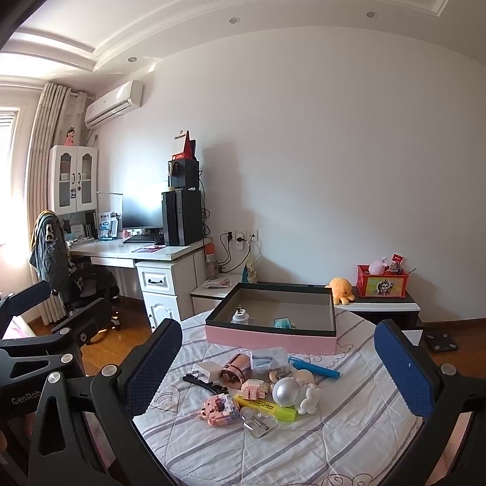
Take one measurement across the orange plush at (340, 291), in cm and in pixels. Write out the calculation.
Real span ~ 18.4 cm
Endpoints: (334, 277), (347, 304)
Apparent span = sqrt((347 - 334)**2 + (304 - 277)**2) = 30 px
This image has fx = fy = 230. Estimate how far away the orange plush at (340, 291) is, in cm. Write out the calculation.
Distance = focal length * real span / apparent span = 230 * 18.4 / 30 = 141.1 cm
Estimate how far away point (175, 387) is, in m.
0.331
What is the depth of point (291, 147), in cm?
150.7
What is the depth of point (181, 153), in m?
1.365
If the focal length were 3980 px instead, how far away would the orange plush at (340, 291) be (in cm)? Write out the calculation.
Distance = focal length * real span / apparent span = 3980 * 18.4 / 30 = 2441.1 cm
